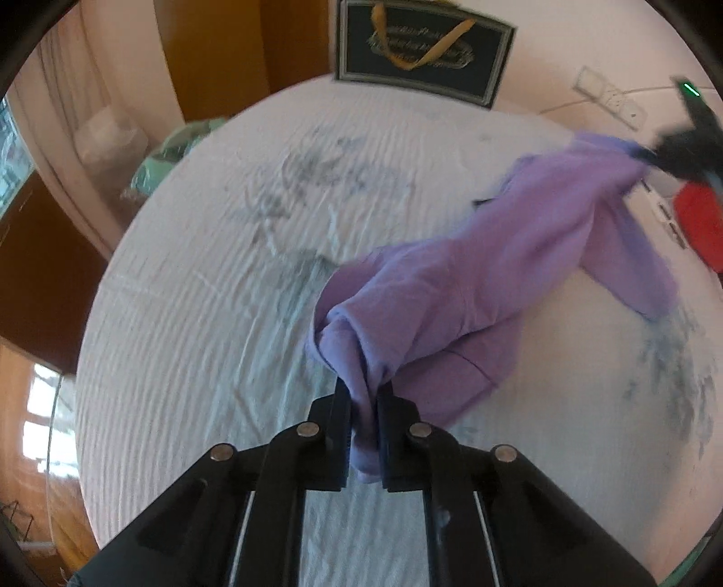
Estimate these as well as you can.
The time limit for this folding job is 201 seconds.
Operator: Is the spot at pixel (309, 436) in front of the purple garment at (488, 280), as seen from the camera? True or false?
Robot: True.
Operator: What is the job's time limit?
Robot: 201 seconds
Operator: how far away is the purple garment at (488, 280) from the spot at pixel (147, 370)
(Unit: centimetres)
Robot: 24.4 centimetres.
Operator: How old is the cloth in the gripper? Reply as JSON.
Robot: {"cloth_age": null, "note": "can't tell from the photo"}
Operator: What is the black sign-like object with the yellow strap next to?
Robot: It is next to the far edge of the bed-like surface, by the wall.
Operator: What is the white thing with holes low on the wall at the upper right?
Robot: It looks like a power outlet strip.
